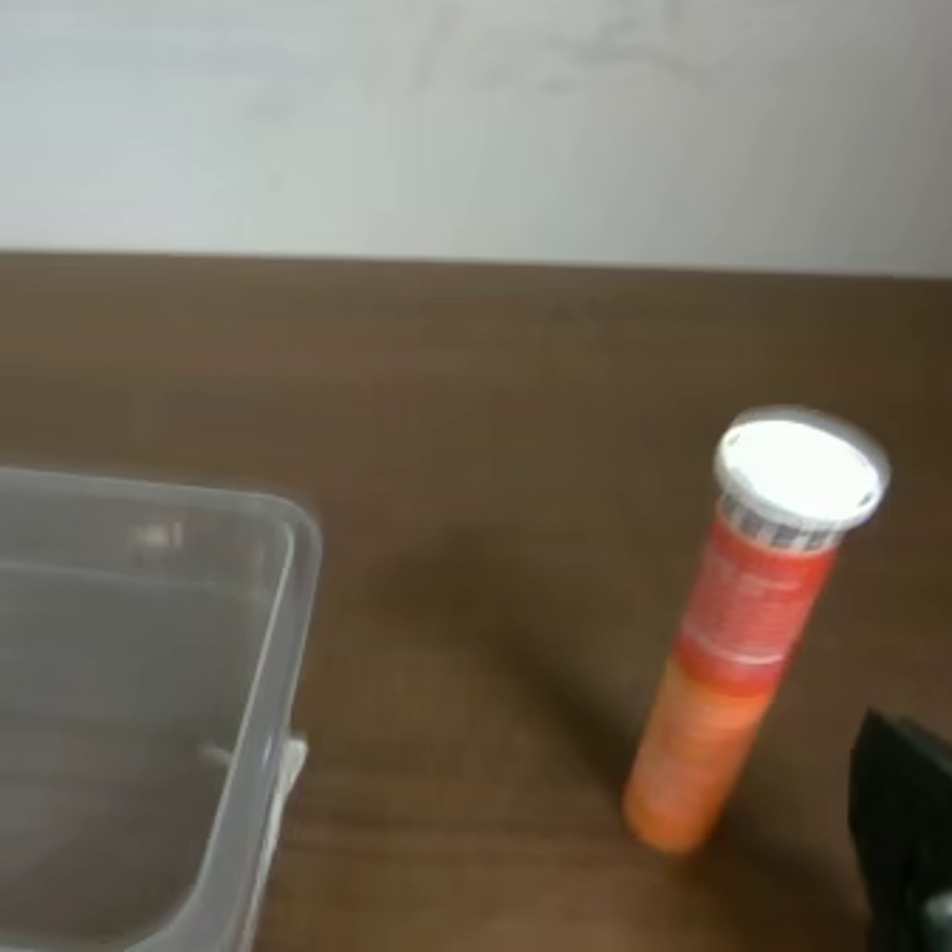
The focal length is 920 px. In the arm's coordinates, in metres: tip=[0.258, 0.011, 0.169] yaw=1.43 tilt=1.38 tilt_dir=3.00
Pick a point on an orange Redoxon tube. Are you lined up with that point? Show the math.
Orange Redoxon tube: at (798, 467)
Where the gripper would land, going straight down: below the image
Gap right in the image ≈ 0.101 m
Gap up in the image ≈ 0.104 m
Image right, in the arm's axes = (cos(yaw), sin(yaw)) = (cos(1.43), sin(1.43)) = (0.140, 0.990)
Image up, in the arm's axes = (-sin(yaw), cos(yaw)) = (-0.990, 0.140)
Move = gap right · image right + gap up · image up = 0.101 · (0.140, 0.990) + 0.104 · (-0.990, 0.140) = (-0.089, 0.115) m
Goal = tip + move = (0.258, 0.011) + (-0.089, 0.115) = (0.169, 0.126) m
Distance to move = √((-0.089)² + 0.115²) = 0.145 m
Lined up (within 0.02 m)? 0.145 ≥ 0.02, so no
